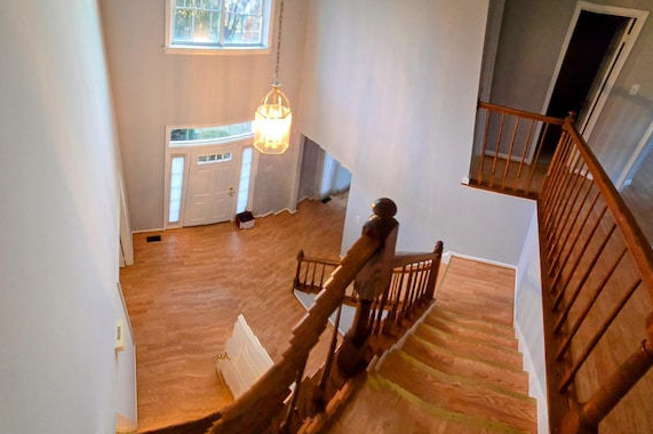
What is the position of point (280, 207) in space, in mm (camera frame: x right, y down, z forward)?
(-910, -192, 8679)

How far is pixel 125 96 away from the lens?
6.12 meters

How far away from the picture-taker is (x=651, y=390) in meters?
2.24

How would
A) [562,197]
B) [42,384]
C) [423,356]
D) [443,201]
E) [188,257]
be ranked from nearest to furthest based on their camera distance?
[42,384]
[423,356]
[562,197]
[443,201]
[188,257]

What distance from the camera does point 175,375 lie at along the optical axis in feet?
16.7

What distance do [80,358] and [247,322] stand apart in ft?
12.2

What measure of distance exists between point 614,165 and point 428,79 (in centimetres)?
257

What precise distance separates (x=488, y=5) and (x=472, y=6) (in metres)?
0.18

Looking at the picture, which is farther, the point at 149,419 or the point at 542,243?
the point at 149,419

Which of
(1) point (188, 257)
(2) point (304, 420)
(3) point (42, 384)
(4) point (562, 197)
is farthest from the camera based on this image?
(1) point (188, 257)

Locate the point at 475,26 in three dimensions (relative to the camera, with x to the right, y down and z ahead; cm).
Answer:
(159, -203, 464)

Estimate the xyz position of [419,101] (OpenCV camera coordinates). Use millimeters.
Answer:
(1149, -1437, 5389)

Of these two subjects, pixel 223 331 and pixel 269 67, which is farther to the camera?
pixel 269 67

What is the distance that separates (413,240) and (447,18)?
278 cm

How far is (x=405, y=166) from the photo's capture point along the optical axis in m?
5.76

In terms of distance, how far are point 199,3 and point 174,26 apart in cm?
48

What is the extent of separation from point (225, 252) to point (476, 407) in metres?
5.32

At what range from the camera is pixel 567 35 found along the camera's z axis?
17.0 ft

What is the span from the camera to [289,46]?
23.4 feet

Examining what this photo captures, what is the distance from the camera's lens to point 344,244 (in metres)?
7.43

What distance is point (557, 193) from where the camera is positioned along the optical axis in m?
3.86

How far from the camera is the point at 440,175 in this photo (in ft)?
17.7
